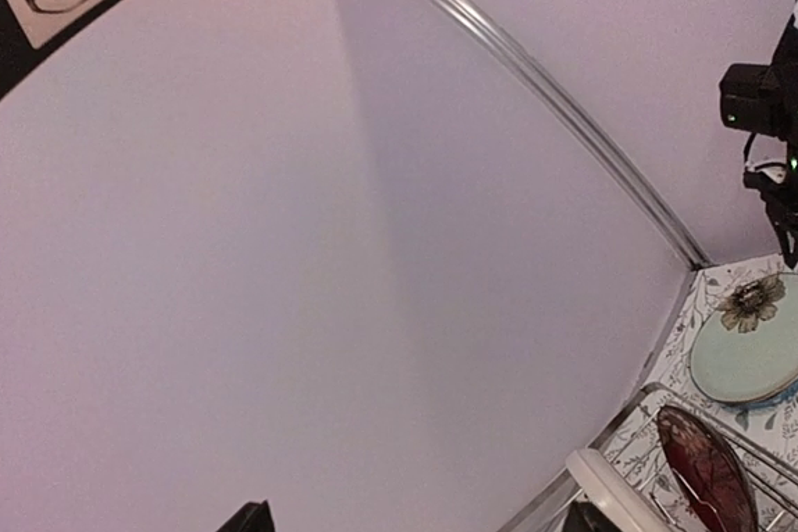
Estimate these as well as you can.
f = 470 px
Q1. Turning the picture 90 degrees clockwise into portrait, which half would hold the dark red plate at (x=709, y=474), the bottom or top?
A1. Bottom.

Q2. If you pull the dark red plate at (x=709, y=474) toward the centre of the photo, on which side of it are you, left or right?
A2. Left.

